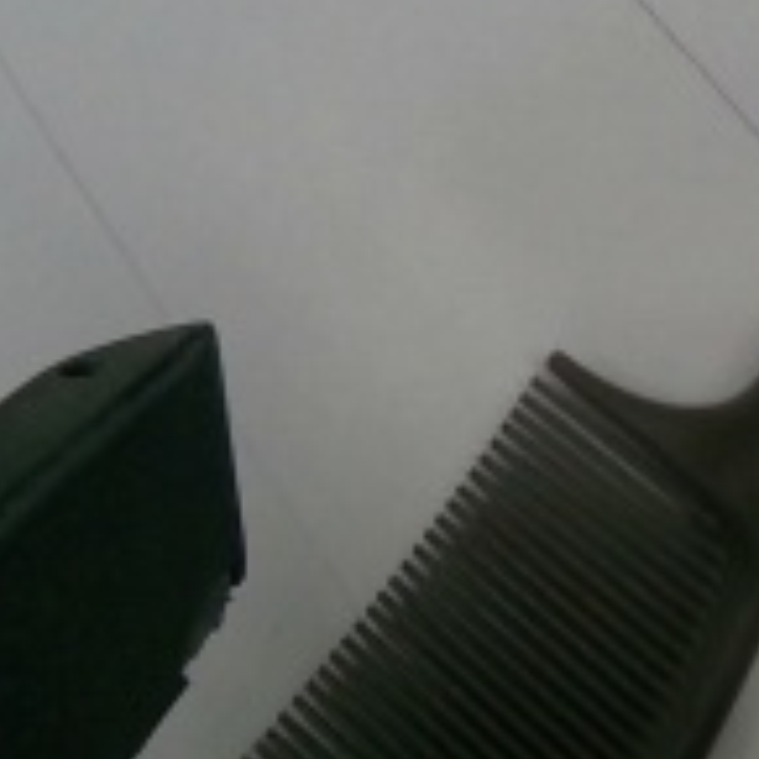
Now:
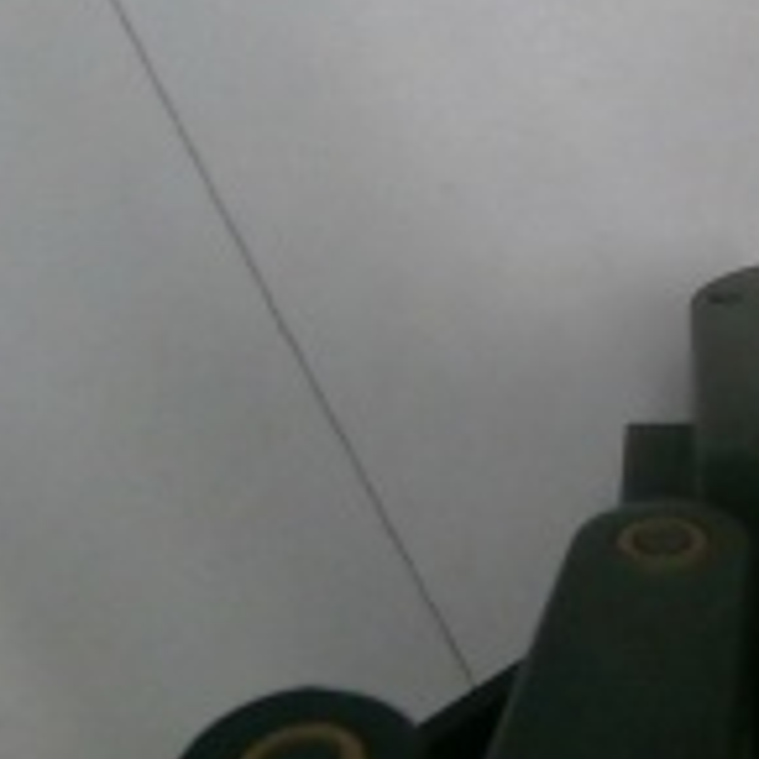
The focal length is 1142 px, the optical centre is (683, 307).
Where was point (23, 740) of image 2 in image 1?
[527, 246]
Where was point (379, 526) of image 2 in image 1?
[721, 101]
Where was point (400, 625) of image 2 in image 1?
[744, 152]
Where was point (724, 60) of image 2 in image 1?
out of view
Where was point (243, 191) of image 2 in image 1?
out of view
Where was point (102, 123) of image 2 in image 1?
out of view
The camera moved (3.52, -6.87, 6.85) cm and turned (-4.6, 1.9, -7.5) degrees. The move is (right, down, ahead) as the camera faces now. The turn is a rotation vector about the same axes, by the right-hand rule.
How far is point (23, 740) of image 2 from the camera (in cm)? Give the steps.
Match in image 1: (527, 246)
Lens distortion: too large to triangulate
Depth ≈ 10.8 cm
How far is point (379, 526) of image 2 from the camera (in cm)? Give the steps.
Match in image 1: (721, 101)
Lens distortion: small
Corrected for the turn = (721, 101) rotated by (4.6, -1.9, 7.5) degrees = (717, 10)
Shift in y = 10 - 526 = -516 px
Pixels from centre = 10 - 307 = -297 px
Depth = (focal length * move down - pixels from centre * move ahead) / shift = (1142 * (-6.87) - (-297) * 6.85) / (-516) = (-7845.54 - (-2034.45)) / (-516) = -5811.09 / (-516) = 11.3 cm
